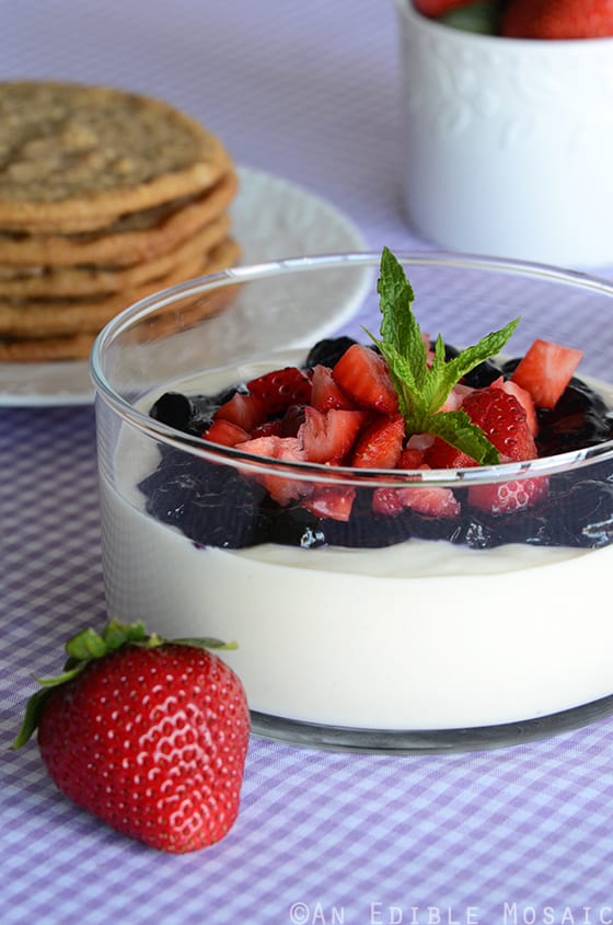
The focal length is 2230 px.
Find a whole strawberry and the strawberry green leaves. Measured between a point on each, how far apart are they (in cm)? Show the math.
Whole strawberry: at (146, 735), depth: about 40.2 cm
Strawberry green leaves: at (97, 650), depth: about 41.4 cm
Difference in the image plane: about 1.7 cm
Depth difference = 41.4 - 40.2 = 1.2 cm
Total distance = sqrt(difference in the image plane^2 + depth difference^2) = sqrt(1.7^2 + 1.2^2) = 2.1 cm
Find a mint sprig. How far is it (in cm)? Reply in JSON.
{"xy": [435, 374], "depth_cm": 44.4}
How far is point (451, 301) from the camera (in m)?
0.530
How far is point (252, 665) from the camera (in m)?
0.438
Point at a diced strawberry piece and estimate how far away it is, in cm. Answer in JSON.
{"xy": [416, 500], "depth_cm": 41.5}
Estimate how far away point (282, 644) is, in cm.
43.2
